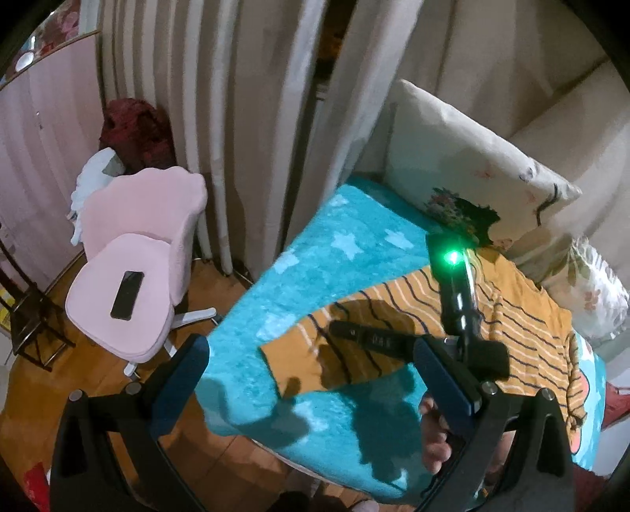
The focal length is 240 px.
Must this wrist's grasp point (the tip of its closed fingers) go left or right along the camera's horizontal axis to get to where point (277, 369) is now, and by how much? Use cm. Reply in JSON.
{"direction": "left", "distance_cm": 3.7}

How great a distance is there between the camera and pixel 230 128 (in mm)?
621

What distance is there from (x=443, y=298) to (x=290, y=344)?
173 mm

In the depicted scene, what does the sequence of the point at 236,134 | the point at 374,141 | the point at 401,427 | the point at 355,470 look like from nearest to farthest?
1. the point at 355,470
2. the point at 401,427
3. the point at 374,141
4. the point at 236,134

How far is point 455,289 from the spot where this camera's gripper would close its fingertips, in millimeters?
106

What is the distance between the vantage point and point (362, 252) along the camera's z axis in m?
0.365

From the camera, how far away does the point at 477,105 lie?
29.2 cm

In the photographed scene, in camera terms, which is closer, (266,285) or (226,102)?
(266,285)

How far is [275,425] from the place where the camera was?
21.2 cm

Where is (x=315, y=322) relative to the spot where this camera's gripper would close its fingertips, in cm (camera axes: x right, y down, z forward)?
(0.5, 3.5, 15.5)

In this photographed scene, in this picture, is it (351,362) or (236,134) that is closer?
(351,362)

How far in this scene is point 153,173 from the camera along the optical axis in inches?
26.94

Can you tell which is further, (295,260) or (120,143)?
(120,143)

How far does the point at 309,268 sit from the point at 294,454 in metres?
0.237

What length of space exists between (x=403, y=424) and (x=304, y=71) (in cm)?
58.3

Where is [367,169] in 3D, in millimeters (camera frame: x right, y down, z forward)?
(120, -204, 486)

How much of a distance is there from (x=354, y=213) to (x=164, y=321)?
54.3 centimetres

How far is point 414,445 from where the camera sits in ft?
0.694

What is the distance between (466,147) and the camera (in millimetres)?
282

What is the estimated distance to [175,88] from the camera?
1.743 feet

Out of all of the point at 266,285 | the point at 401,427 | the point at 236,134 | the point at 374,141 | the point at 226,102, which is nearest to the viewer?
the point at 401,427

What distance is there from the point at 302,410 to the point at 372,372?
92 millimetres

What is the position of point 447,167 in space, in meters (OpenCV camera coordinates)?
(0.224, -0.159, 0.332)

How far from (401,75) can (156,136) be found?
33.81 inches

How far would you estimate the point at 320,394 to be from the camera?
24.0 centimetres

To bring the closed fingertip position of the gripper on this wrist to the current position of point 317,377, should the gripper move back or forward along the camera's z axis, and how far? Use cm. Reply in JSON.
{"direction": "forward", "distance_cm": 11.8}

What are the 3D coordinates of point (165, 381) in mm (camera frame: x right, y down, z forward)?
(-51, 41, 67)
